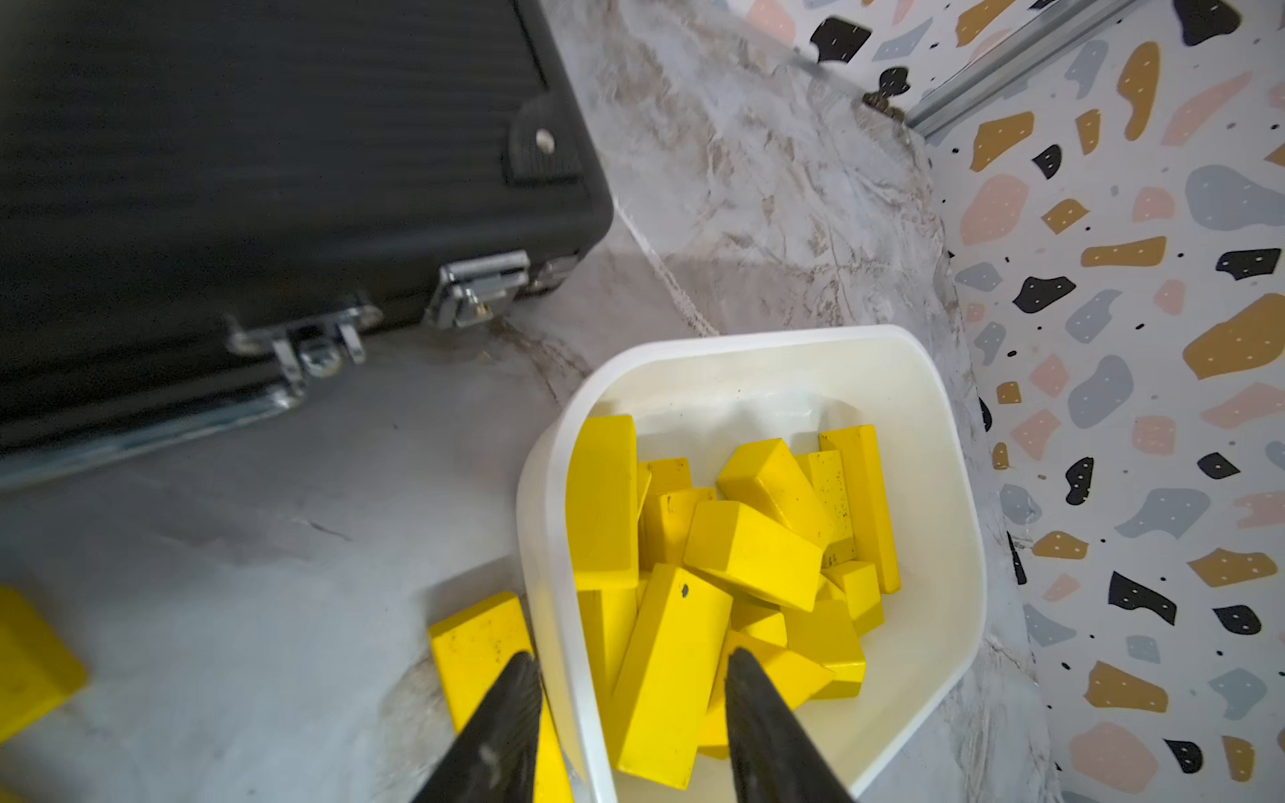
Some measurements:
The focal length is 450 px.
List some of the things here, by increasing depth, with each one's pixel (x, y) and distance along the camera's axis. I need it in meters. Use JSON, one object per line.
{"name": "yellow block", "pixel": [653, 722], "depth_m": 0.145}
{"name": "yellow block", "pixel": [470, 648], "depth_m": 0.149}
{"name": "yellow block", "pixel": [608, 616], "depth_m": 0.154}
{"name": "yellow block", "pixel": [602, 487], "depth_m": 0.161}
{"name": "yellow block", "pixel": [734, 543], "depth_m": 0.163}
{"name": "yellow block", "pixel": [796, 678], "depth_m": 0.177}
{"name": "yellow block", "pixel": [667, 517], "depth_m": 0.179}
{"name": "yellow block", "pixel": [764, 622], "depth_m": 0.190}
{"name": "yellow block", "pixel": [670, 475], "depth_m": 0.197}
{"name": "yellow block", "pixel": [826, 636], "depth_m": 0.205}
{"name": "yellow block", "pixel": [765, 476], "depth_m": 0.215}
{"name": "white plastic bin", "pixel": [698, 400], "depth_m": 0.234}
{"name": "yellow block", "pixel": [857, 580], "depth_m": 0.240}
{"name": "yellow block", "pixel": [823, 470], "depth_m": 0.262}
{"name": "yellow block", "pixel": [857, 447], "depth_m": 0.263}

